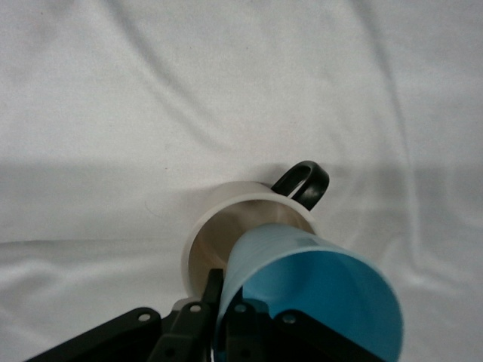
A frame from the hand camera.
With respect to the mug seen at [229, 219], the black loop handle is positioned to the right in the frame.
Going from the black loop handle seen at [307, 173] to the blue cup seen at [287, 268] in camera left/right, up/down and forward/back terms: 17 mm to the left, 68 mm down and 13 mm back.
